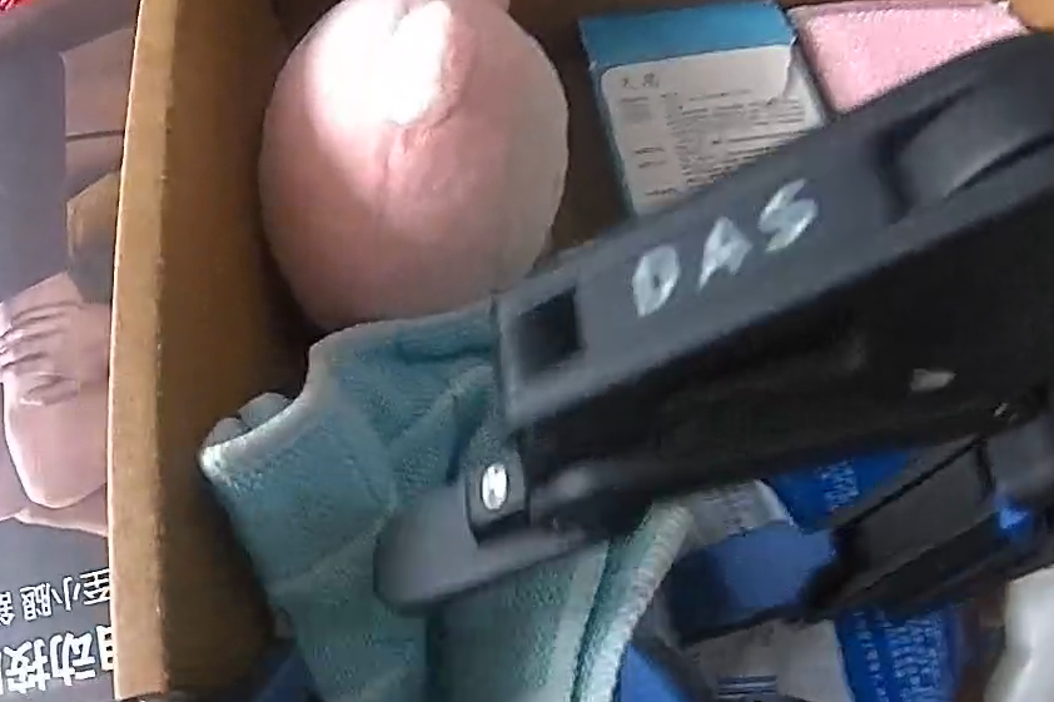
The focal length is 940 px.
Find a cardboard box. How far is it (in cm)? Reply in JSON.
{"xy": [154, 275], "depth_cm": 17.5}
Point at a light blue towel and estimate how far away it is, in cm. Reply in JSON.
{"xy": [354, 488], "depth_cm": 17.9}
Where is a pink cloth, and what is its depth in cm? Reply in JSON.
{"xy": [904, 41], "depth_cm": 27.4}
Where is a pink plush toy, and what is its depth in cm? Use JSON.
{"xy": [402, 149], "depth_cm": 20.0}
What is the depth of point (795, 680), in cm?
19.6
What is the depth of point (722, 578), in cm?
18.3
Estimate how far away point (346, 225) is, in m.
0.211
